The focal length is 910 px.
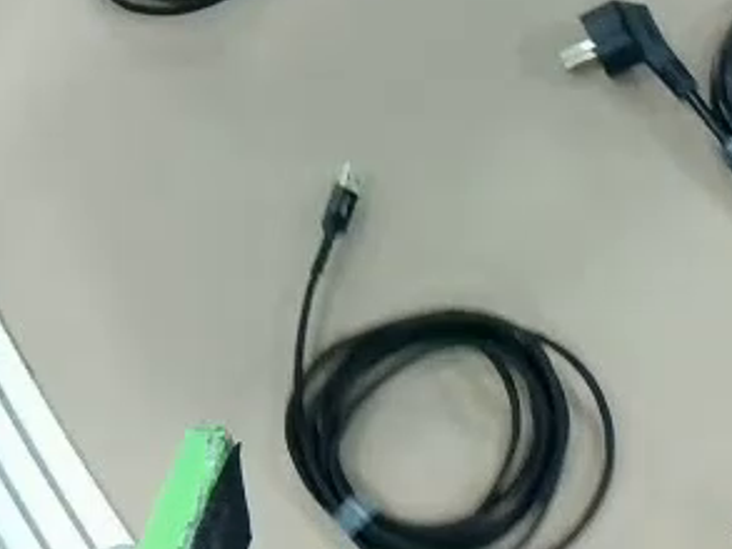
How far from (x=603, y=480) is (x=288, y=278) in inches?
7.12

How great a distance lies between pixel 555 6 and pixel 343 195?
16.1 centimetres

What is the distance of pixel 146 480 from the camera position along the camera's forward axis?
16.96 inches

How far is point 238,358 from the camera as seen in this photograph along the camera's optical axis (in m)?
0.442

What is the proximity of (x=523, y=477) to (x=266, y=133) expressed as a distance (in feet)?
0.722

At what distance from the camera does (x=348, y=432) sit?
42.5 cm

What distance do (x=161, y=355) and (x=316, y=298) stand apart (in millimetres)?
84

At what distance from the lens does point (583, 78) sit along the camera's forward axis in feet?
1.507

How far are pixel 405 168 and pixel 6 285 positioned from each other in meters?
0.226

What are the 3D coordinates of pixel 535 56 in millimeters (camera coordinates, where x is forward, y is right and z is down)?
(466, 90, -116)

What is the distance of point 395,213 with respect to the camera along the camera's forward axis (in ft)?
1.483

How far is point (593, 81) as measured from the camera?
0.459 metres

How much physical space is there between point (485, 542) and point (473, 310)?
10.7cm

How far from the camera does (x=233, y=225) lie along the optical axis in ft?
1.511

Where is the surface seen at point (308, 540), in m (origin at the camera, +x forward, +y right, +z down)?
(0.414, -0.029, 0.125)

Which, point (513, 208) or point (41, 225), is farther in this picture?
point (41, 225)

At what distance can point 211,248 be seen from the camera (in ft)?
1.505

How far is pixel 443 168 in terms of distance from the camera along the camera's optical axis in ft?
1.492

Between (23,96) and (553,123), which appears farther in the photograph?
(23,96)

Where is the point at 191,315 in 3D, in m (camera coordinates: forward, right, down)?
(0.451, -0.088, 0.021)
